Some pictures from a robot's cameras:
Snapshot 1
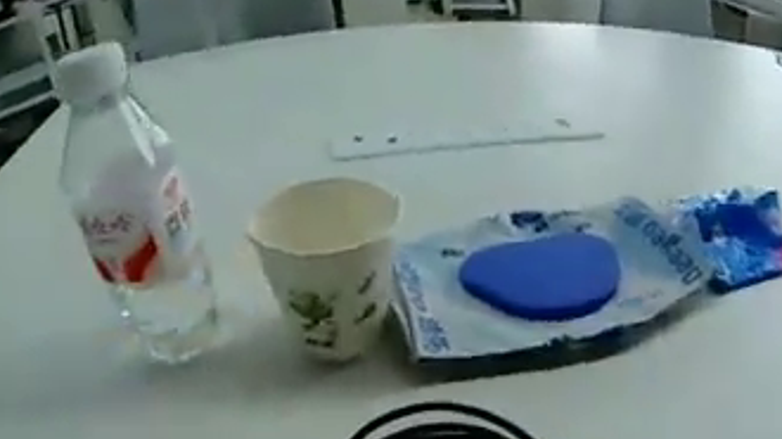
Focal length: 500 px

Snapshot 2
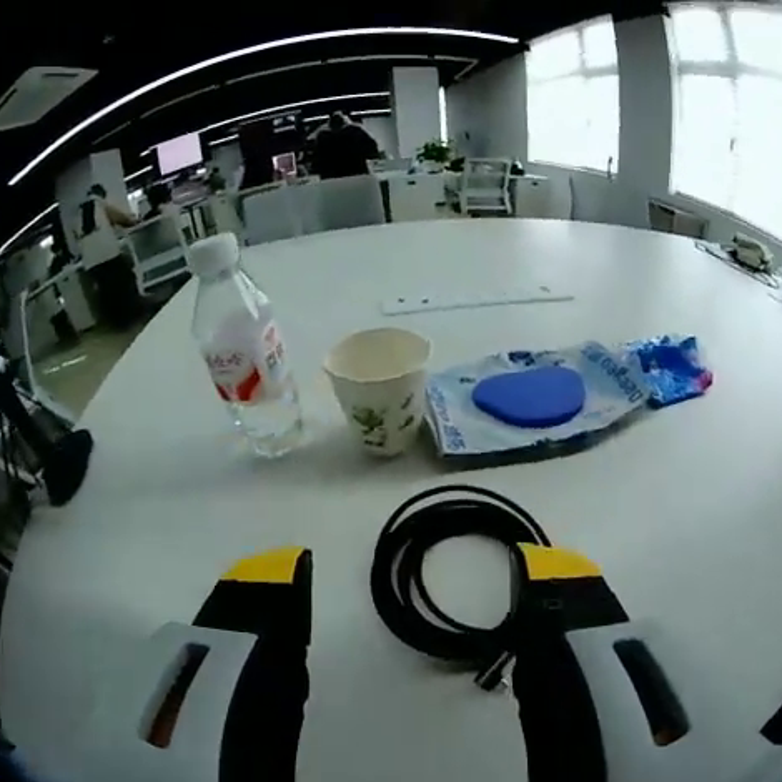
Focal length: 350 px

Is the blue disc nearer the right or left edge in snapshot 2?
right
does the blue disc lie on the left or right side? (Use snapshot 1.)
right
